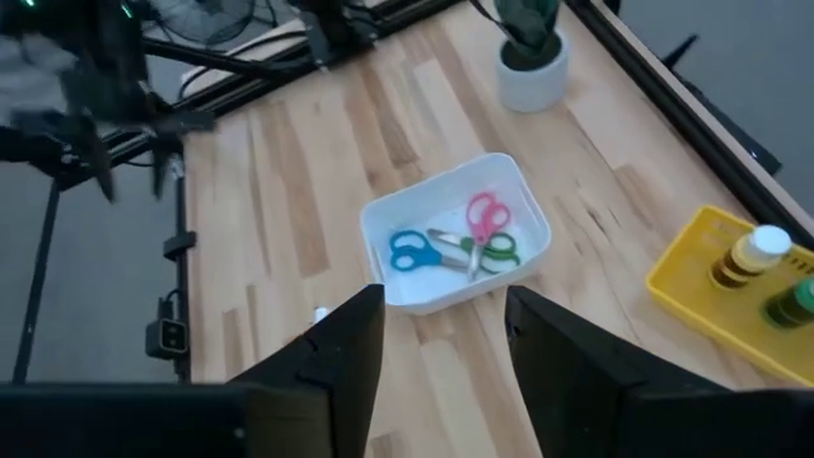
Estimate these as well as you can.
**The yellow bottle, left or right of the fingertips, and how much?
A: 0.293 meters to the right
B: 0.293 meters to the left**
A: 0.293 meters to the right

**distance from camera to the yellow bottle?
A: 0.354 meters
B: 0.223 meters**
A: 0.354 meters

